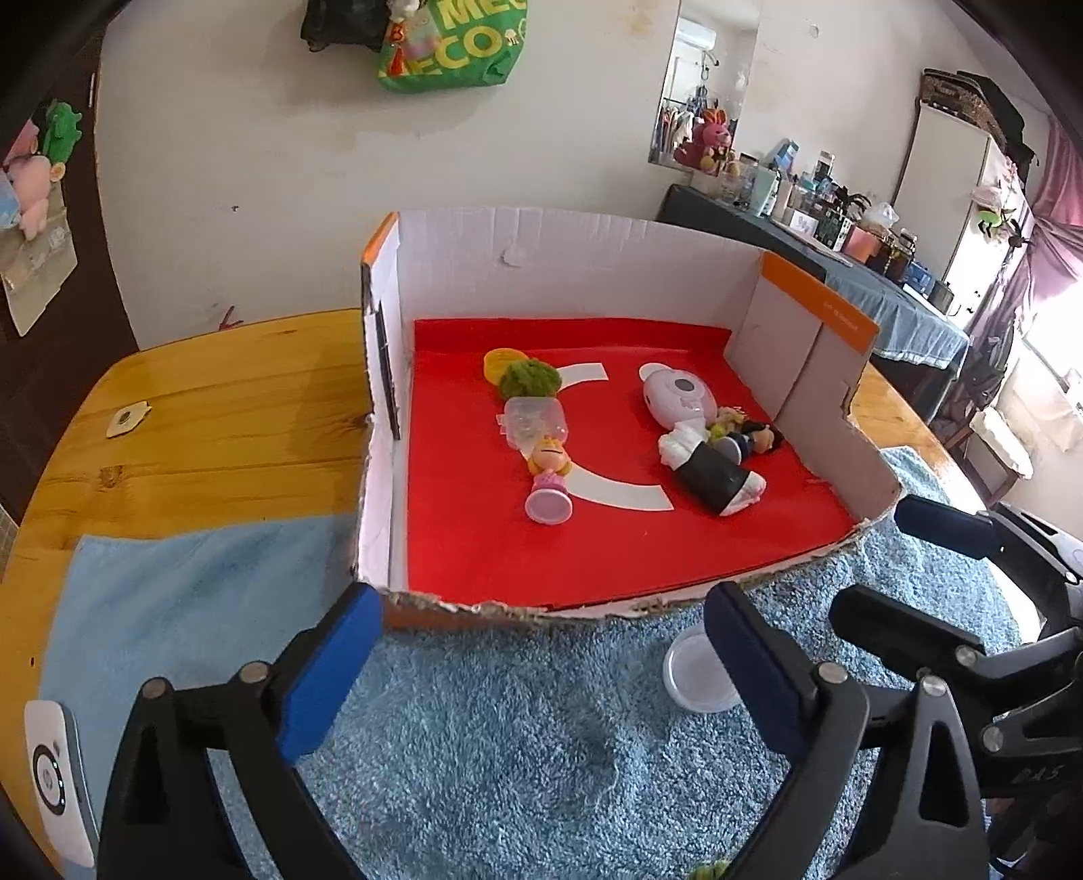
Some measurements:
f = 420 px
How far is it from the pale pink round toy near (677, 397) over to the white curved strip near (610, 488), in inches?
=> Roughly 3.1 in.
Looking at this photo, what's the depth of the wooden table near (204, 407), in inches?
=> 9.4 in from the camera.
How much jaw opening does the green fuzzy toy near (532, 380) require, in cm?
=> It measures about 3.7 cm.
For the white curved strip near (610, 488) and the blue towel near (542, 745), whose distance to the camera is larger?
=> That would be the white curved strip.
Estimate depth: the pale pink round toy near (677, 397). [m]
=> Maybe 0.248 m.
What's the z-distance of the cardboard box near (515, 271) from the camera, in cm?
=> The cardboard box near (515, 271) sits about 25.8 cm away.
